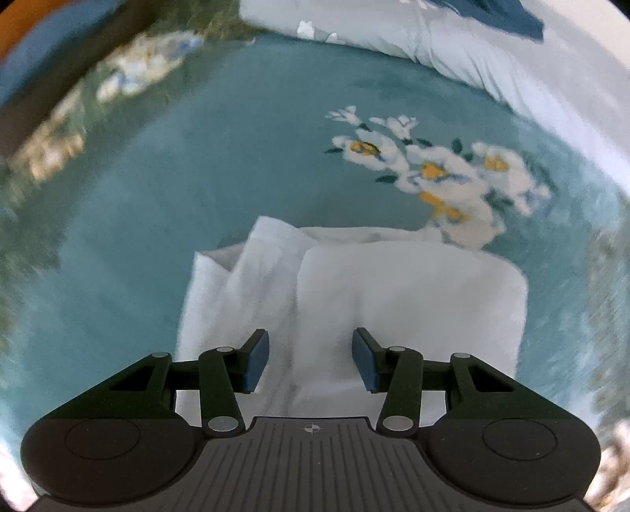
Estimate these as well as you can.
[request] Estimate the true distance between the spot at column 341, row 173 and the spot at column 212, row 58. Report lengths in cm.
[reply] 27.5
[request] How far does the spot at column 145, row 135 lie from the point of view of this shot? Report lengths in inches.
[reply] 10.4
